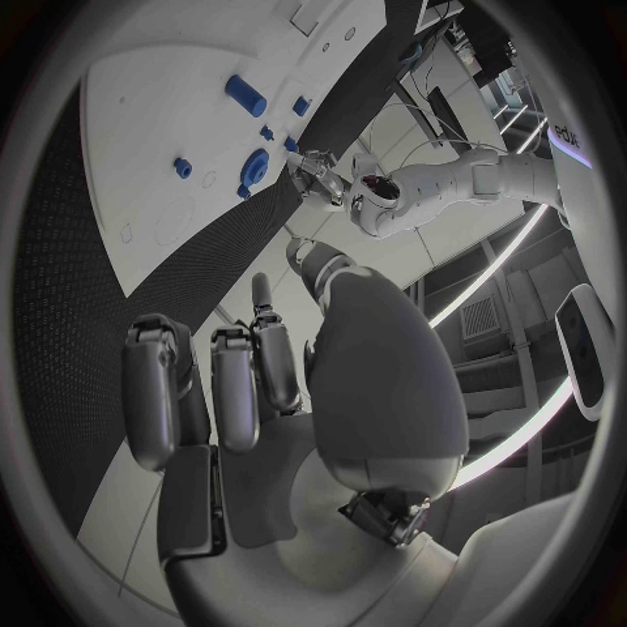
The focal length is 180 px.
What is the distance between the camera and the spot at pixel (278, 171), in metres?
Close to 0.387 m.
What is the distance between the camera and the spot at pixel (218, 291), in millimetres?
Roughly 692 mm.
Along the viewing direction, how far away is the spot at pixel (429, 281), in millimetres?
2452 mm or so.
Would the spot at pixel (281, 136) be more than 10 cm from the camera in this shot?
Yes
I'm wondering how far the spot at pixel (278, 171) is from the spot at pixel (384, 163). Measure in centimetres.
~116.6 cm
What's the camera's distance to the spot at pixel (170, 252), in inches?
That's 8.4 in.
